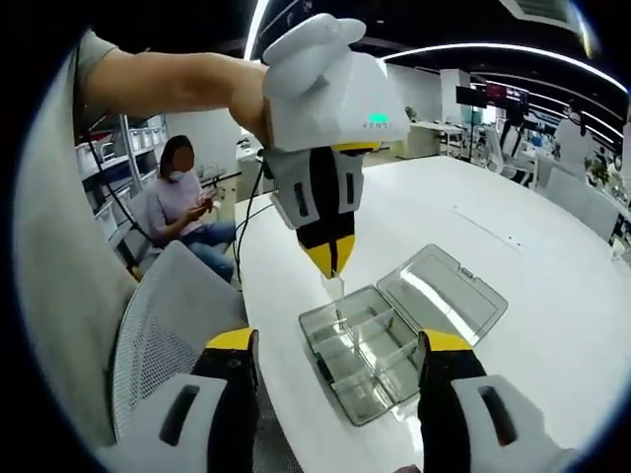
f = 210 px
Is pixel [409, 281] nearer to the point the photo was taken from than pixel [303, 236]? Answer yes or no.
no
Is pixel [284, 160] nearer to the point the photo was taken from than pixel [265, 353]? Answer yes or no.
yes
Is pixel [508, 229] nearer to the point the photo was taken from than pixel [215, 89]? Answer yes or no.
no
